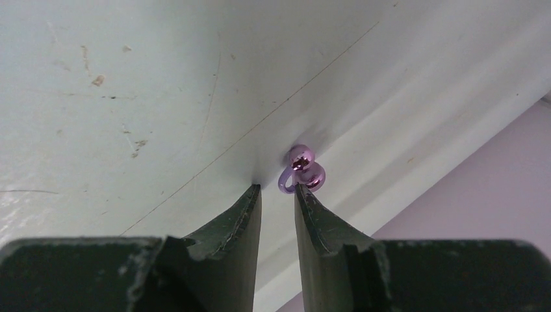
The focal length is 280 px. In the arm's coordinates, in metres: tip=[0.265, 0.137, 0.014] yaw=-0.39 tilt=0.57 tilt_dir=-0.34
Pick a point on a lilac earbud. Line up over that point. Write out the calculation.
Lilac earbud: pixel (307, 171)
Where the gripper would land: (270, 180)
Gap right in the image ≈ 0.019 m
Gap up in the image ≈ 0.004 m
Image right, in the arm's axes = (cos(yaw), sin(yaw)) = (cos(-0.39), sin(-0.39)) = (0.925, -0.380)
Image up, in the arm's axes = (-sin(yaw), cos(yaw)) = (0.380, 0.925)
Move = gap right × image right + gap up × image up = 0.019 × (0.925, -0.380) + 0.004 × (0.380, 0.925) = (0.019, -0.004) m
Goal = tip + move = (0.265, 0.137) + (0.019, -0.004) = (0.284, 0.133) m
Length of the move = √(0.019² + (-0.004)²) = 0.019 m
Lined up before moving (within 0.02 m)? 0.019 < 0.02, so yes
